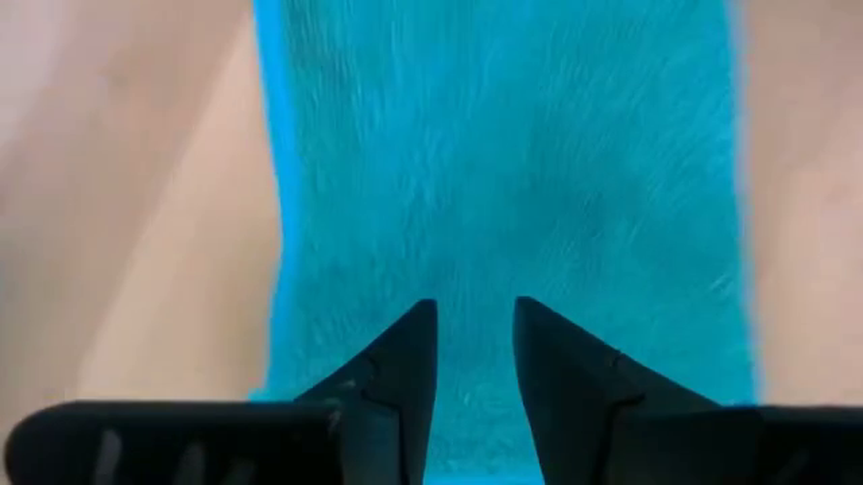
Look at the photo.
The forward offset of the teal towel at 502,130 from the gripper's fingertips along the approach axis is 2.0 inches.
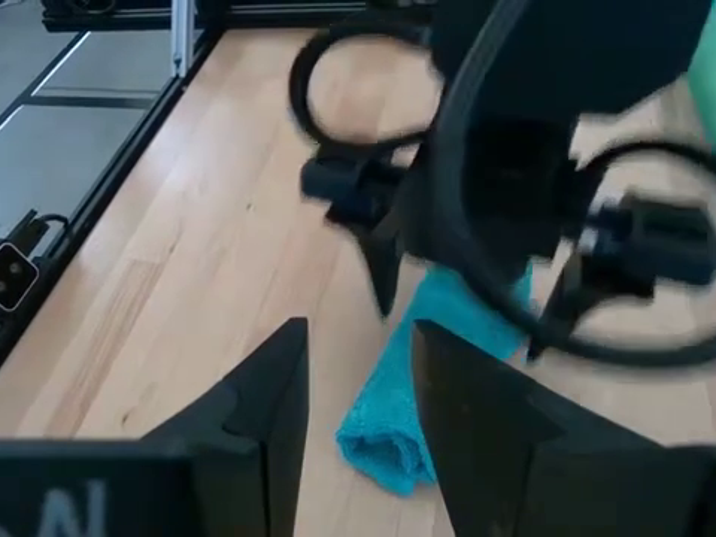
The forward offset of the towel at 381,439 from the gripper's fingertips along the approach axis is 5.3 inches.
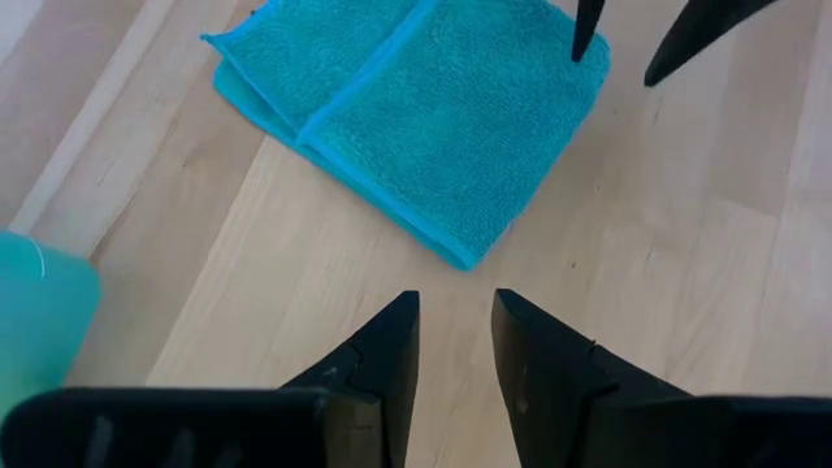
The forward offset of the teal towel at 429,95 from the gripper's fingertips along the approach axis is 5.9 inches.
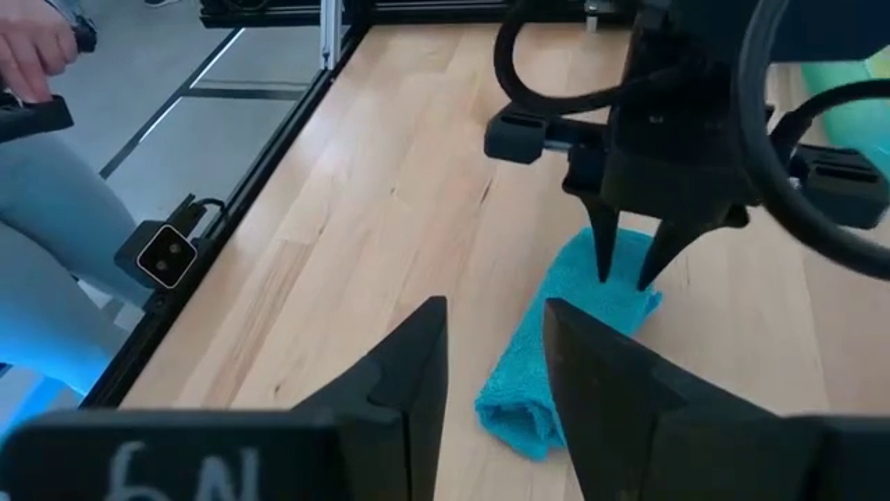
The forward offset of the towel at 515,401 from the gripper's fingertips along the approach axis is 5.0 inches.
